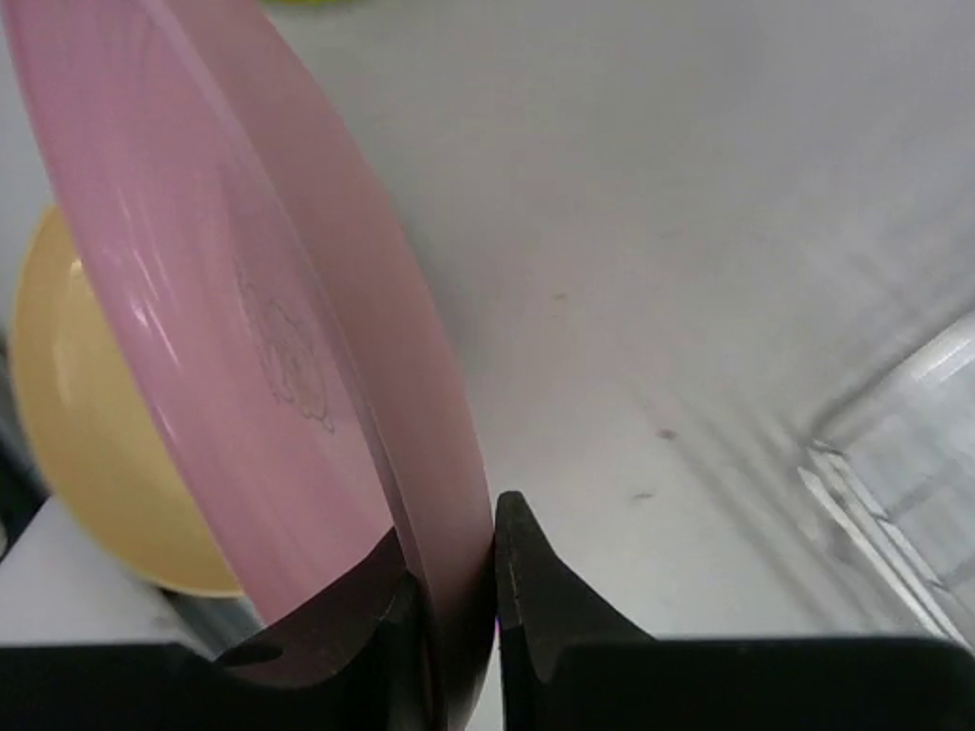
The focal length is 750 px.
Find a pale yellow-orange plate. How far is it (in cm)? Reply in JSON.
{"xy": [93, 439], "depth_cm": 35.1}
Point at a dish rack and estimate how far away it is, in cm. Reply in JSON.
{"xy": [955, 471], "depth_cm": 27.0}
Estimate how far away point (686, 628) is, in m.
0.304
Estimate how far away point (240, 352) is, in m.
0.229
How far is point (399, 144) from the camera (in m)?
0.313
